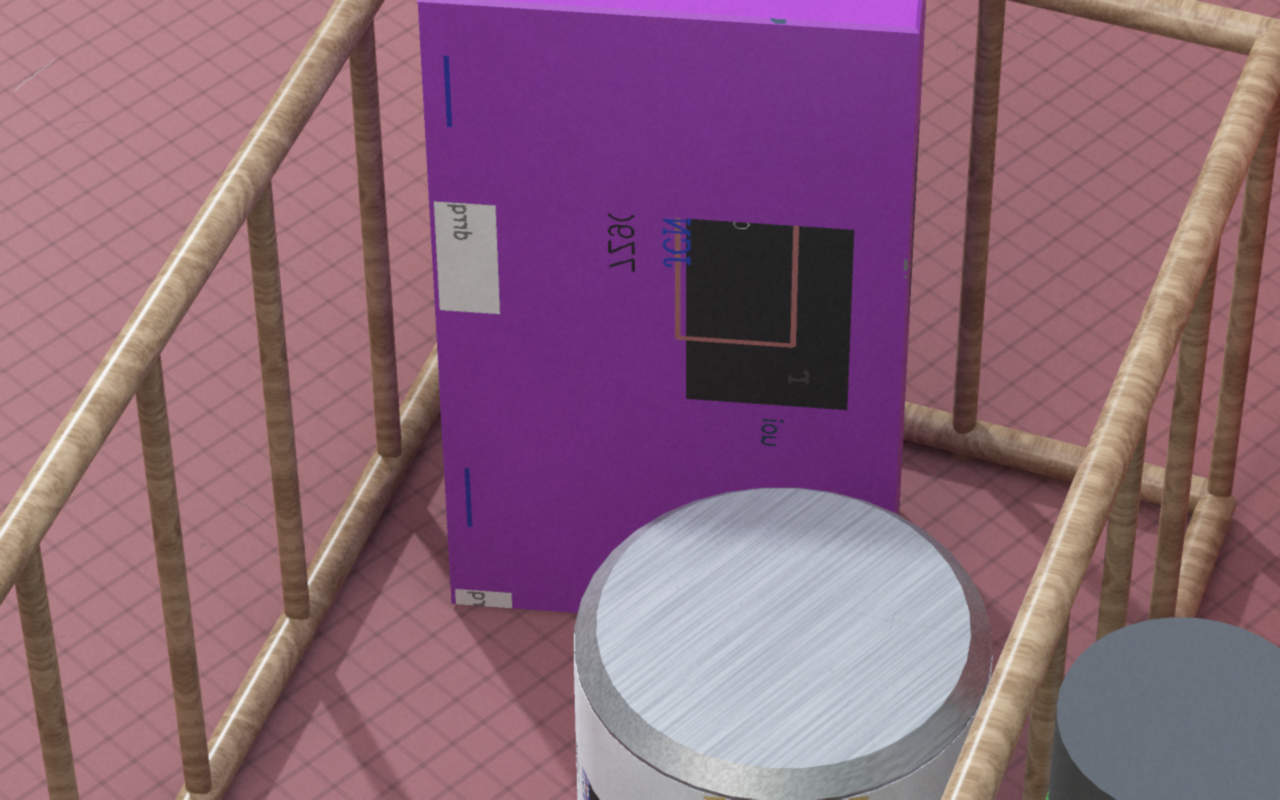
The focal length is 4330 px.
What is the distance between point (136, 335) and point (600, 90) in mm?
100

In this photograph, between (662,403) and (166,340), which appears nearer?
(166,340)

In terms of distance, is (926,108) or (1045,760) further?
(926,108)

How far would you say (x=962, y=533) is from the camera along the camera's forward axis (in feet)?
3.046

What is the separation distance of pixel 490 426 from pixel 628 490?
0.105ft

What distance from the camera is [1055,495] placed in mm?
936

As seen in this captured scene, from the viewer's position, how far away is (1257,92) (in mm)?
819

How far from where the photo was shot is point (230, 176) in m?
0.804

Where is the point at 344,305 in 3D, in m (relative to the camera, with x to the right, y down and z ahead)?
(-0.067, -0.021, 0.979)

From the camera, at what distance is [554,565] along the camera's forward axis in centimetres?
90.2

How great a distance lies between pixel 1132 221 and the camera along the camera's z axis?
3.271 feet

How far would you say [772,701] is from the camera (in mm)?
751

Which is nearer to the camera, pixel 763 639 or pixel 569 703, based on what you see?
pixel 763 639

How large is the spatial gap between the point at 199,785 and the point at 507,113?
15.4 centimetres

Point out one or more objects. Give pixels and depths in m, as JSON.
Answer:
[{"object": "box", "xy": [662, 265], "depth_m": 0.838}]

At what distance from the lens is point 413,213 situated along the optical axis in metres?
1.000

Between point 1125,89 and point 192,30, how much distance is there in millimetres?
225

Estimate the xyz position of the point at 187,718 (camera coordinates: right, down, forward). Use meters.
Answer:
(-0.089, 0.062, 0.851)
